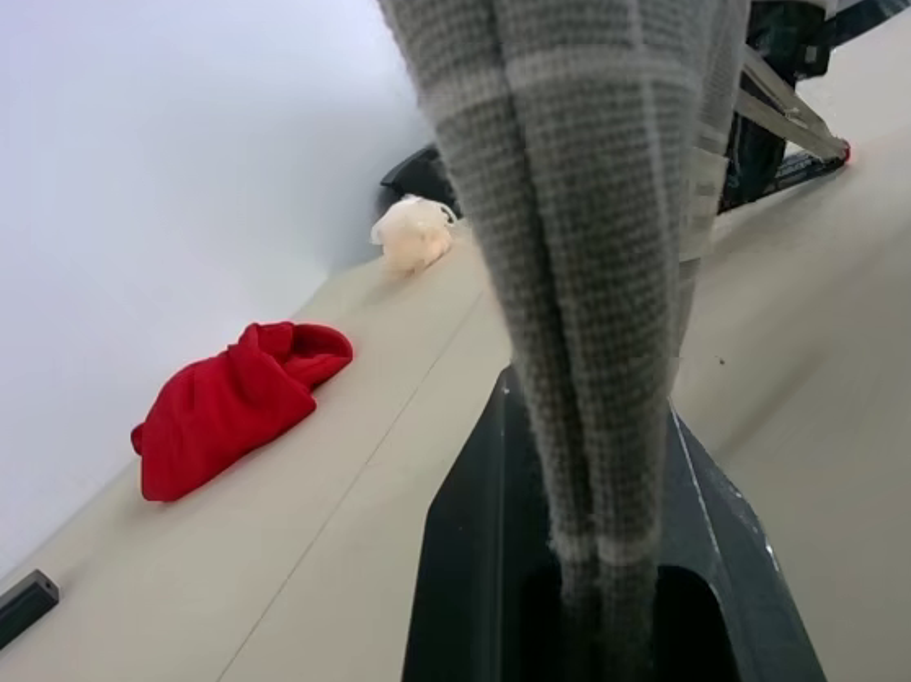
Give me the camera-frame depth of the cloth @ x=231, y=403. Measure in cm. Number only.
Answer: 46.8
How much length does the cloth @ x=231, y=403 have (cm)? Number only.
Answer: 17.0
